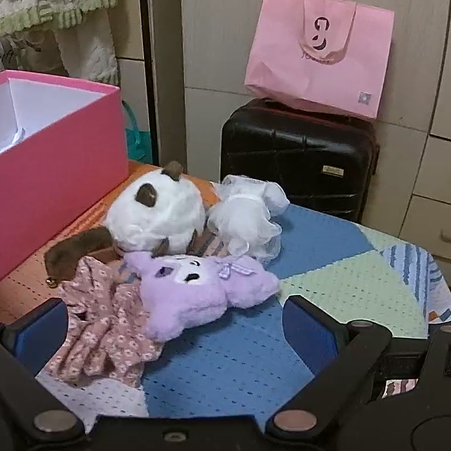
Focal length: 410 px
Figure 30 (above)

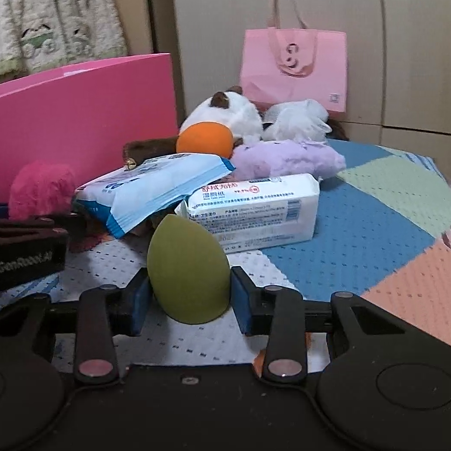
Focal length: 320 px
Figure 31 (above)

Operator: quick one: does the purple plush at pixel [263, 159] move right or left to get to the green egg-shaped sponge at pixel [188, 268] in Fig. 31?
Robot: left
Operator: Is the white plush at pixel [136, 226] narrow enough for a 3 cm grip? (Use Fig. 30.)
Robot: no
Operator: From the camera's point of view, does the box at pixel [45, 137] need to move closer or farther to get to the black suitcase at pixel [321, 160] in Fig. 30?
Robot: farther
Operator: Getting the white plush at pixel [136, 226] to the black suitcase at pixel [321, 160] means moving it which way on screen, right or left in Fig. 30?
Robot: right
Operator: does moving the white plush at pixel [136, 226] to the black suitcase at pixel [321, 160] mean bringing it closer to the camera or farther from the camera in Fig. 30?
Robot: farther
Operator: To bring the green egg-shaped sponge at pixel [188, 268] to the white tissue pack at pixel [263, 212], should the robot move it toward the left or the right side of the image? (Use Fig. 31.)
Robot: right
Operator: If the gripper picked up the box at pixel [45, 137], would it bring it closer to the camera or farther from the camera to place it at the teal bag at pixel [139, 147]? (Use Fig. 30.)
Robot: farther
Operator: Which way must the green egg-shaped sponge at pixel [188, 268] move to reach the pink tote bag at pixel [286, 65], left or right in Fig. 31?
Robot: right
